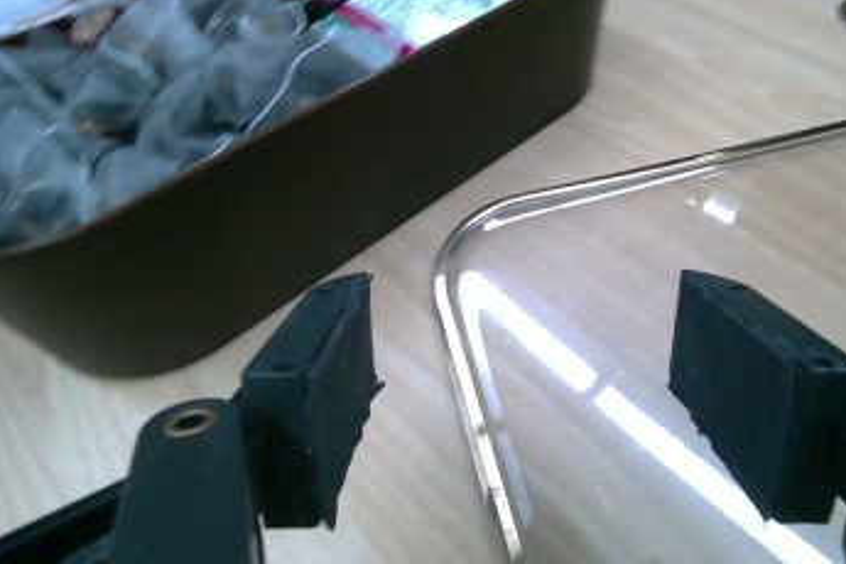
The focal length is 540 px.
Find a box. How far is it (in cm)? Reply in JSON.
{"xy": [128, 295], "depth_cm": 13.6}
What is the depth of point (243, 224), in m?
0.146
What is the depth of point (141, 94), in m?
0.159
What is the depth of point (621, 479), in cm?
14.3
